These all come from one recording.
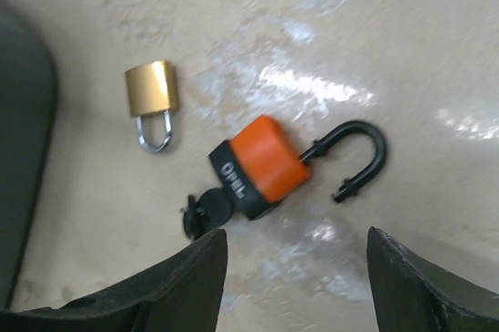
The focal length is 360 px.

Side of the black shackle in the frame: right.
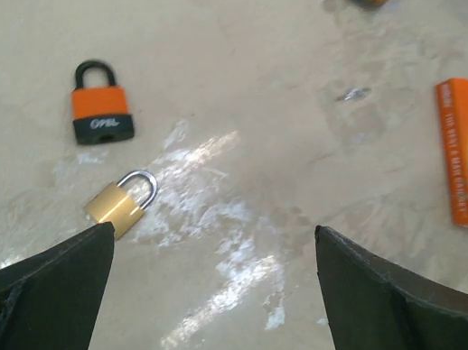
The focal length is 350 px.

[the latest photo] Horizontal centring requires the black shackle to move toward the right.
